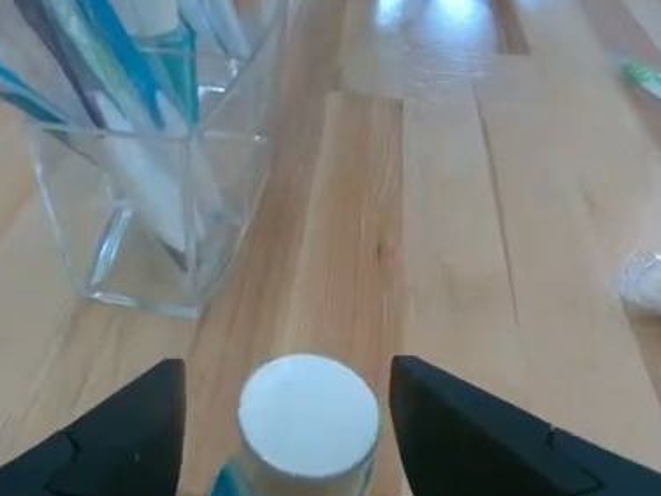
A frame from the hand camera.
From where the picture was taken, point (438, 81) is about 37.9 cm away.
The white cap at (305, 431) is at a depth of 8.7 cm.
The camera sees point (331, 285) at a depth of 23.6 cm.
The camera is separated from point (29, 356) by 19.1 cm.
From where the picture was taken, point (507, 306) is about 23.8 cm away.
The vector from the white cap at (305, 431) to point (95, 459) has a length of 3.5 cm.
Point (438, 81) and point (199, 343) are 25.1 cm apart.
